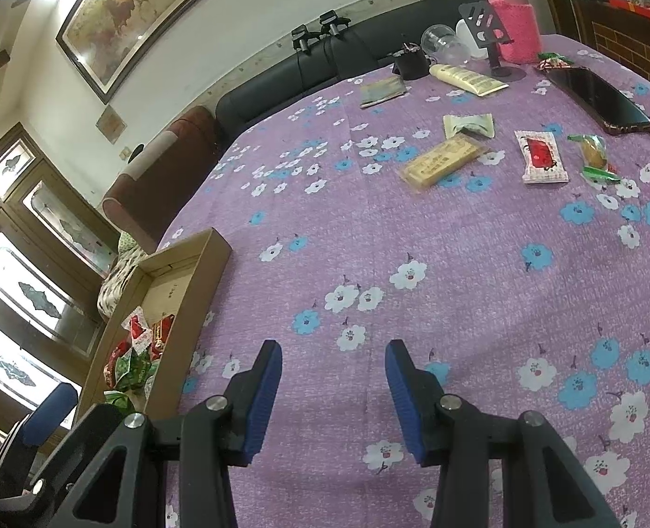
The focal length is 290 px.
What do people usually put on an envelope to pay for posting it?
A postage stamp

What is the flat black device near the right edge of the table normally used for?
It looks like a smartphone, which is normally used for calls, messages and apps.

Please determine how far apart point column 203, row 61 and the tan bar at column 444, row 159 are. Give it in millimeters. Answer in JSON.
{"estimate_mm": 1947}

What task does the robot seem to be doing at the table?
It seems to be sorting wrapped sweets and snacks into a container.

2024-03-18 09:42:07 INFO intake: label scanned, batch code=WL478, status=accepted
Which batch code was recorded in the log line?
The recorded batch code was WL478.

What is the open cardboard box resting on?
The cardboard box is resting on the table with the purple flowered cloth.

